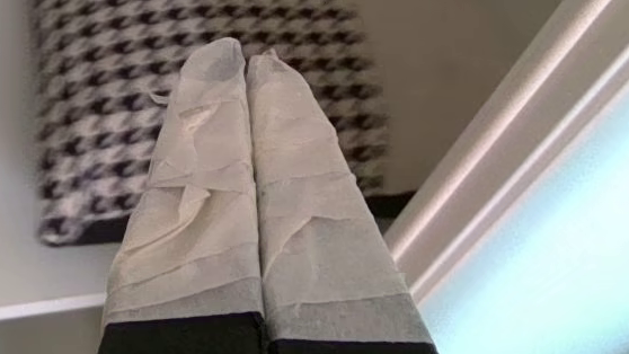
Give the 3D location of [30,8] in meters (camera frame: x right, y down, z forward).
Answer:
(-0.240, -0.143, 0.586)

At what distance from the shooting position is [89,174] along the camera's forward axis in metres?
0.441

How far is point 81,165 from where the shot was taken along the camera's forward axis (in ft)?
1.452

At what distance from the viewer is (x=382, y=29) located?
1.932 ft

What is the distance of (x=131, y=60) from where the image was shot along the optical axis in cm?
49.2

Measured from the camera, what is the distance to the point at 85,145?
45.0 cm

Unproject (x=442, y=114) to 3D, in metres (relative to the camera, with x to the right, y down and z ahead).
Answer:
(0.091, -0.047, 0.567)

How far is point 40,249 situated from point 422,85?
30.2 centimetres

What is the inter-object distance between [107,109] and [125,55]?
51 mm

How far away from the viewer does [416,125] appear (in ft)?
1.804

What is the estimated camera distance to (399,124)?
54.3 cm

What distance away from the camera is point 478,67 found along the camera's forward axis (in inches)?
24.19

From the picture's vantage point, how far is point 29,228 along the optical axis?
49.2cm

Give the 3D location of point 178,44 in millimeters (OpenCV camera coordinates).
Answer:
(-96, -94, 510)

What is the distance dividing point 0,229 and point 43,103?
0.303ft
